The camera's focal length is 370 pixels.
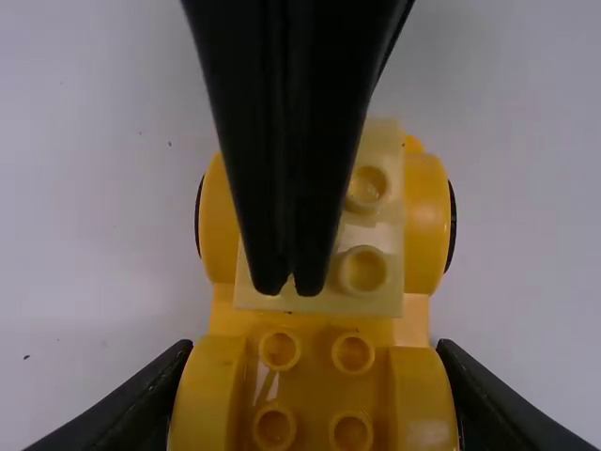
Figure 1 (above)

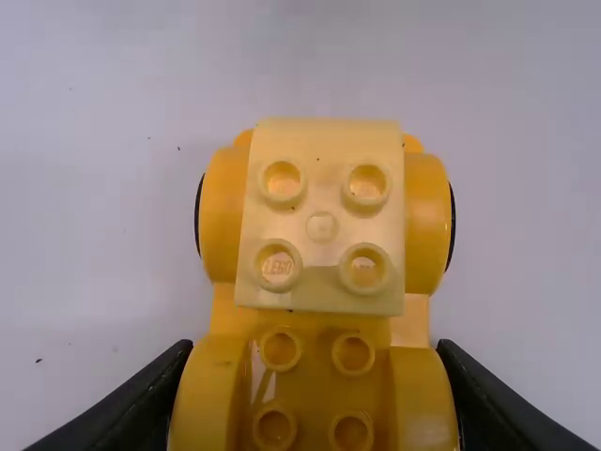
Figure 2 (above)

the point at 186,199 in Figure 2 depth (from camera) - 11.5 centimetres
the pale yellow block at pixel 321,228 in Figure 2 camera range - 7.0 centimetres
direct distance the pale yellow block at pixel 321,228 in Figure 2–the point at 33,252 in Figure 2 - 9.9 centimetres
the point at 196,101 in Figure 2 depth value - 12.3 centimetres
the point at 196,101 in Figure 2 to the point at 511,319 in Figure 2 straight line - 11.8 centimetres
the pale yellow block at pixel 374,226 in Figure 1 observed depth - 7.0 centimetres
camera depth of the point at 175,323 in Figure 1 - 10.5 centimetres
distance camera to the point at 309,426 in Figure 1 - 7.5 centimetres
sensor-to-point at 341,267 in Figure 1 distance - 6.8 centimetres
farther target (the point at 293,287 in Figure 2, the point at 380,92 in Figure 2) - the point at 380,92 in Figure 2
